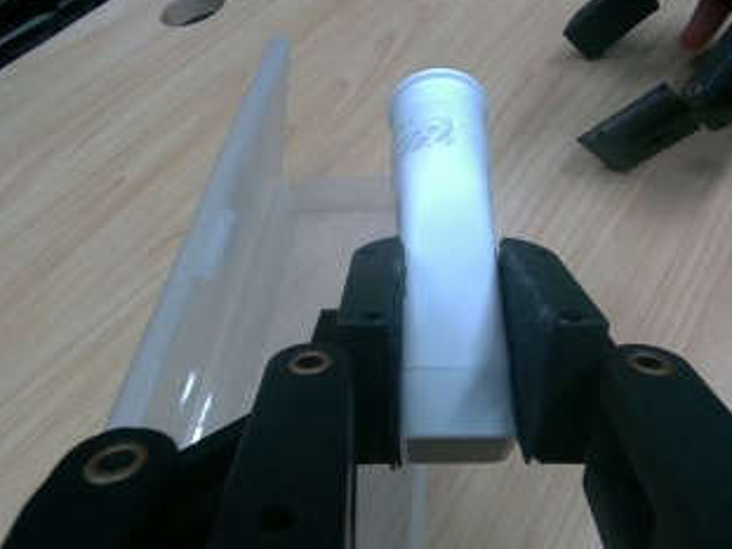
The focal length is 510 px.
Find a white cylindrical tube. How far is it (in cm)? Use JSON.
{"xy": [460, 430], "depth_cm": 8.5}
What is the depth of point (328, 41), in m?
0.32
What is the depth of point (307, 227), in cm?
23.0
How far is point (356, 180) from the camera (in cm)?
24.0
